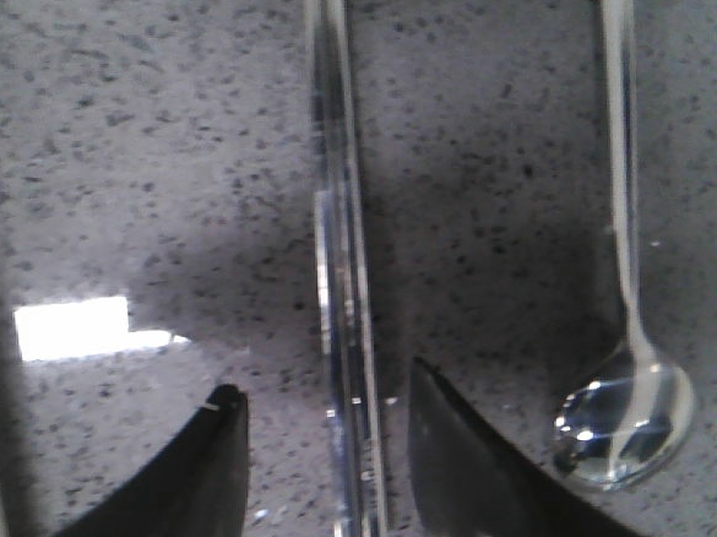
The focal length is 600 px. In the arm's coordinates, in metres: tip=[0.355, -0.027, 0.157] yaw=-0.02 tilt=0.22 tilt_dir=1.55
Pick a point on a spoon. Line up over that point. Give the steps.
Spoon: pixel (620, 426)
Spot straight below the gripper: (334, 359)
Error right in the image: about 0.077 m
Error up in the image: about -0.020 m
Image right, in the arm's axes = (cos(yaw), sin(yaw)) = (cos(-0.02), sin(-0.02)) = (1.000, -0.020)
Image up, in the arm's axes = (-sin(yaw), cos(yaw)) = (0.020, 1.000)
Move = error right * image right + error up * image up = 0.077 * (1.000, -0.020) + (-0.020) * (0.020, 1.000) = (0.077, -0.022) m
New position = tip + move = (0.355, -0.027) + (0.077, -0.022) = (0.432, -0.049) m
Distance to move = sqrt(0.077^2 + (-0.022)^2) = 0.080 m
Lined up before moving (within 0.02 m)? 0.080 >= 0.02, so no
